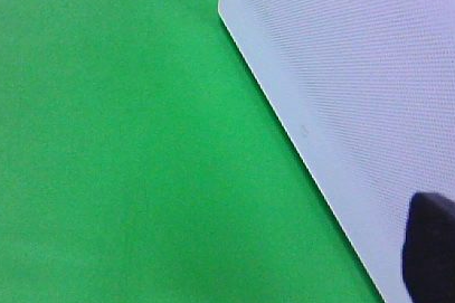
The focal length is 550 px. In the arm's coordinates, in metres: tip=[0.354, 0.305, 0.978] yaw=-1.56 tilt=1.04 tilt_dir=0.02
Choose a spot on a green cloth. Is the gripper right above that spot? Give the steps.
Green cloth: pixel (58, 129)
Going straight down, the gripper lands: below the image
Gap right in the image ≈ -0.106 m
Gap up in the image ≈ 0.212 m
Image right, in the arm's axes = (cos(yaw), sin(yaw)) = (cos(-1.56), sin(-1.56)) = (0.011, -1.000)
Image up, in the arm's axes = (-sin(yaw), cos(yaw)) = (1.000, 0.011)
Move = gap right · image right + gap up · image up = -0.106 · (0.011, -1.000) + 0.212 · (1.000, 0.011) = (0.211, 0.108) m
Goal = tip + move = (0.354, 0.305) + (0.211, 0.108) = (0.565, 0.413) m
Length of the move = √(0.211² + 0.108²) = 0.237 m
Lined up (within 0.02 m)? 0.237 ≥ 0.02, so no
